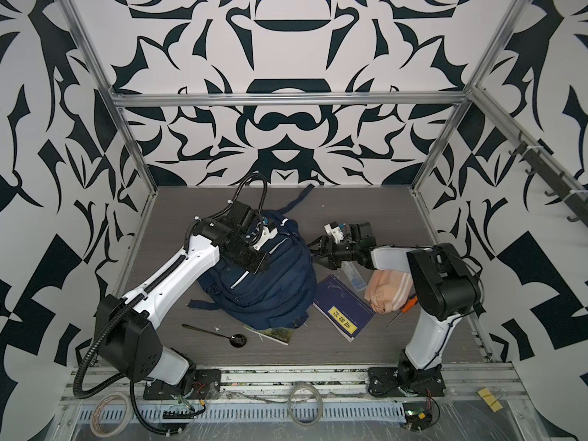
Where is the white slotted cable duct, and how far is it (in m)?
(348, 411), 0.717 m
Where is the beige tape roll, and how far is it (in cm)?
(97, 412), 70.4 cm
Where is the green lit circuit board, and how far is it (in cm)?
(418, 416), 71.3 cm
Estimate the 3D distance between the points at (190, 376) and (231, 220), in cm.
38.4
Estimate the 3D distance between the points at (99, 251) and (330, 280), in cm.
77.4
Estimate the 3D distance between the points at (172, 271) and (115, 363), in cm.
16.0
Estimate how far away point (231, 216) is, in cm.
64.3
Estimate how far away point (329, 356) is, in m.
0.805
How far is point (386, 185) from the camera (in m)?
1.282
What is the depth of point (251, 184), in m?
1.283
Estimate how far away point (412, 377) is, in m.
0.663
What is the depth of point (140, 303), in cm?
43.7
